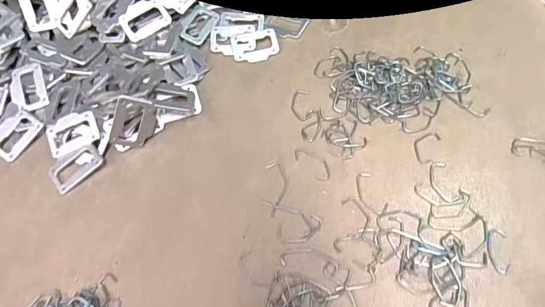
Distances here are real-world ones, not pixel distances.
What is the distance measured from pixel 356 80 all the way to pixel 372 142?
0.074 metres

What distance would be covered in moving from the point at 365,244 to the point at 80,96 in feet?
1.059

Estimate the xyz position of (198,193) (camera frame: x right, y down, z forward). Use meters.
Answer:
(-0.069, 0.037, 0.367)

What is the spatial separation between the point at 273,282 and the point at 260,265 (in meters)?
0.018

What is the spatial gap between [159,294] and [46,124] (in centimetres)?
22.5

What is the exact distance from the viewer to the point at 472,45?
439 mm

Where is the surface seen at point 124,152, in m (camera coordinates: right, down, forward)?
(-0.149, -0.001, 0.395)

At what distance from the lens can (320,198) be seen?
0.358 meters

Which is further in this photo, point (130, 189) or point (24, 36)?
point (24, 36)

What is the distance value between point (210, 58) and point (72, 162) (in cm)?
18.3

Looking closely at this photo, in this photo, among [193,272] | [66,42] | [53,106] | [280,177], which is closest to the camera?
[193,272]

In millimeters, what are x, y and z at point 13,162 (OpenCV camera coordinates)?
(-263, 9, 401)

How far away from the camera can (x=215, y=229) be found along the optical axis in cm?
34.8

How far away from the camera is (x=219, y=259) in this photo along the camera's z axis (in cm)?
33.6

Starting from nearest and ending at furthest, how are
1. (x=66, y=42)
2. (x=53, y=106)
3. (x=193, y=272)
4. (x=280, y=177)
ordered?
1. (x=193, y=272)
2. (x=280, y=177)
3. (x=53, y=106)
4. (x=66, y=42)

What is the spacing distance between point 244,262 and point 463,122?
0.251 meters

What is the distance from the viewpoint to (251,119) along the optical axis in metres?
0.408

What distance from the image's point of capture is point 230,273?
329 mm

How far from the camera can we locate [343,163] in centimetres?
37.5

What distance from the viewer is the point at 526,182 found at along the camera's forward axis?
353mm

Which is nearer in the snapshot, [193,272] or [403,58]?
[193,272]

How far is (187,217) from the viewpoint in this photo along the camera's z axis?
356 mm

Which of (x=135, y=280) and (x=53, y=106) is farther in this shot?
(x=53, y=106)
